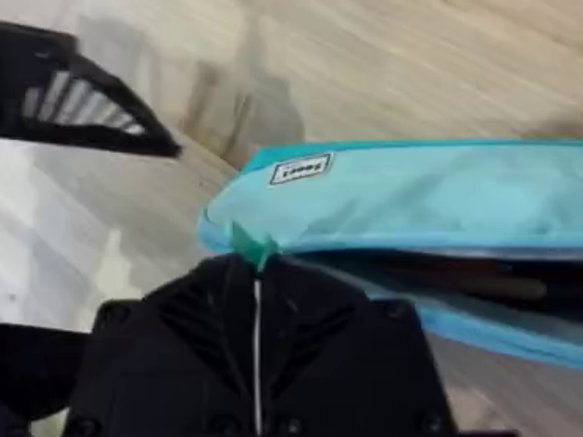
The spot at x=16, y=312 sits 0.458 m from the camera.
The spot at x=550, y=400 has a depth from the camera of 0.307 m.
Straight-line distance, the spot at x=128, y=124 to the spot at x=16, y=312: 0.305 m.
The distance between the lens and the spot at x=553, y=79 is 0.297 m.
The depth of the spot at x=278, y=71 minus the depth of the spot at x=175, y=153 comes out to 0.112 m.
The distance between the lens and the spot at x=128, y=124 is 0.227 m.
